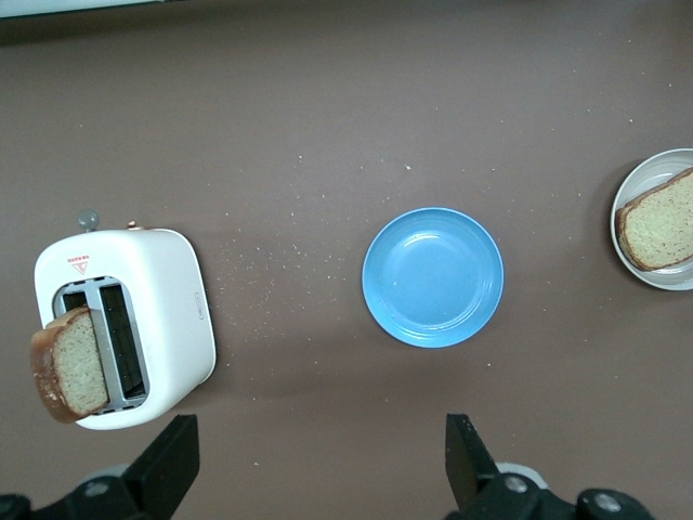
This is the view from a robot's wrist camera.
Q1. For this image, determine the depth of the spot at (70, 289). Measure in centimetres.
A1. Maybe 45.7 centimetres.

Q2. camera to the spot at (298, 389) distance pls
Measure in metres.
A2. 0.625 metres.

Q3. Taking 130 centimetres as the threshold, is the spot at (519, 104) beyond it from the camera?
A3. no

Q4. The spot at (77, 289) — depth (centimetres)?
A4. 45.7 centimetres from the camera.

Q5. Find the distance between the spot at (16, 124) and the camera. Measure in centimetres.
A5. Maybe 60.2 centimetres.

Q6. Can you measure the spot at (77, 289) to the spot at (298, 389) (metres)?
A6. 0.321 metres

